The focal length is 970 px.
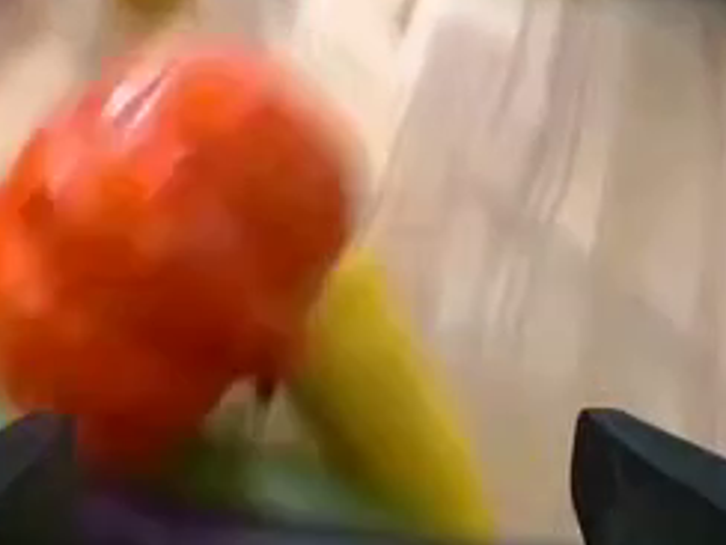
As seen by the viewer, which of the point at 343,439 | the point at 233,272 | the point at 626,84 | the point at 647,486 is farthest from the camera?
the point at 626,84

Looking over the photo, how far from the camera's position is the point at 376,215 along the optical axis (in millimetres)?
333

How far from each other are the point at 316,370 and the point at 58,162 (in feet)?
0.283

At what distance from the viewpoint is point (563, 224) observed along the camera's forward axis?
13.77 inches

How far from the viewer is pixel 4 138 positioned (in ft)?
1.053

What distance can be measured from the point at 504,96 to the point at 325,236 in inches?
8.81

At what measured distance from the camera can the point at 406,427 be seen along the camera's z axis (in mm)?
231

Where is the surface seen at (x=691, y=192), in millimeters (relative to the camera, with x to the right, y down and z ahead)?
(121, -30, 376)

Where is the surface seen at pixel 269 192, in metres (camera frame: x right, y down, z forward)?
(-0.018, -0.015, 0.176)

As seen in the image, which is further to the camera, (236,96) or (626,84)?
(626,84)

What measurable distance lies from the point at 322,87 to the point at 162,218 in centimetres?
22.0

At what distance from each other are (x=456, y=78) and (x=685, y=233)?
0.107 meters

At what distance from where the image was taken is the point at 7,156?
1.036 feet

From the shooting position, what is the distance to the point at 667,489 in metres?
0.089

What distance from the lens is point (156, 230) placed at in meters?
0.164

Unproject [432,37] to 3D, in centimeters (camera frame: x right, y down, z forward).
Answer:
(2.8, -9.8, 41.2)

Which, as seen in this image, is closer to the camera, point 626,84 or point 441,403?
point 441,403

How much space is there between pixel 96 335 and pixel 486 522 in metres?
0.116

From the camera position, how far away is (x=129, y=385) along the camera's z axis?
171mm

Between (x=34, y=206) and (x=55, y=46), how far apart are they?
0.211 meters

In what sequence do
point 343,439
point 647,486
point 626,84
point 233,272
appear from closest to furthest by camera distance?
point 647,486 → point 233,272 → point 343,439 → point 626,84

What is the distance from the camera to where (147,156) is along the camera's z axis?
0.166 metres

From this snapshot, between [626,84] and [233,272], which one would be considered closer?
[233,272]
